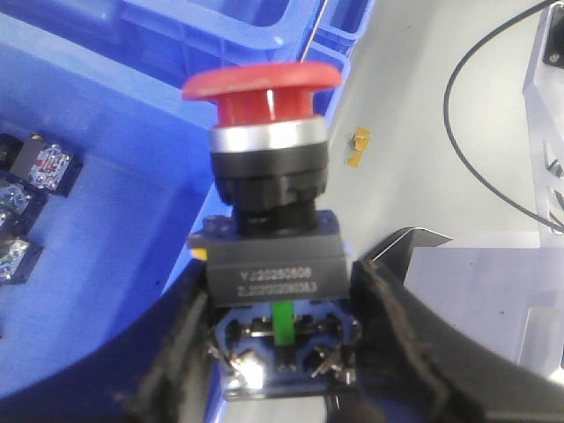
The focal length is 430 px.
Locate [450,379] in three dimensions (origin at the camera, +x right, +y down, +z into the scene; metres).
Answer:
(0.025, 0.028, 0.066)

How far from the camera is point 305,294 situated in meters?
0.107

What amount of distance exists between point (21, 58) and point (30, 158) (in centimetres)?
12.0

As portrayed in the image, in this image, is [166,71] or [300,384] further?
[166,71]

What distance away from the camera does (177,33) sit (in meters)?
0.269

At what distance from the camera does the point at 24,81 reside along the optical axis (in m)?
0.267

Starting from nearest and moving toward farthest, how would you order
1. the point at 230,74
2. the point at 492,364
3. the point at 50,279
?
1. the point at 492,364
2. the point at 230,74
3. the point at 50,279

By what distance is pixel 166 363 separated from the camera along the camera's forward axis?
0.074m

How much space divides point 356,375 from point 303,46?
317 millimetres

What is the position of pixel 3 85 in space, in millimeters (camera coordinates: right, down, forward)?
(-182, -70, 286)

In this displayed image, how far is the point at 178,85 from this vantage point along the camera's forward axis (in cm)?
32.6

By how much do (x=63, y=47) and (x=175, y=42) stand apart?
71 mm

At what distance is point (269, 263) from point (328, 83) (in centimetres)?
4.5

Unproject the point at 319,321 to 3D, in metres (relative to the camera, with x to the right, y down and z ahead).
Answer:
(0.009, 0.033, 0.112)

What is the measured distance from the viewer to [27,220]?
0.337m

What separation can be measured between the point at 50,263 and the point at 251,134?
0.312 metres

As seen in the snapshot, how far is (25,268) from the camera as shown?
1.089 feet

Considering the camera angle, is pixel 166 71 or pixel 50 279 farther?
pixel 50 279

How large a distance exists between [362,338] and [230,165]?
5.4 centimetres

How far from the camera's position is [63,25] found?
0.916 ft

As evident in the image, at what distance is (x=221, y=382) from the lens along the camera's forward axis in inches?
4.43

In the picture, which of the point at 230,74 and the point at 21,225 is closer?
the point at 230,74

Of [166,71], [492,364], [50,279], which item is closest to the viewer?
[492,364]
